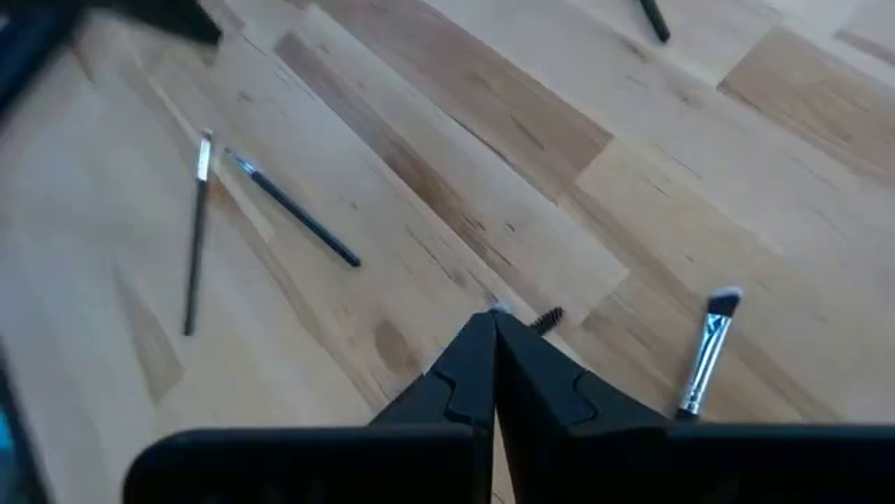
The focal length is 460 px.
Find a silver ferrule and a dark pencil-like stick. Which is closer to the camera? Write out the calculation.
Silver ferrule: at (716, 324), depth ≈ 18.7 cm
Dark pencil-like stick: at (203, 161), depth ≈ 31.7 cm
Comparison: 18.7 < 31.7
Closer: silver ferrule
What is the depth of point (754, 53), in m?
0.20
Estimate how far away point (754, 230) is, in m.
0.19
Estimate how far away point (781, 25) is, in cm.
20.4
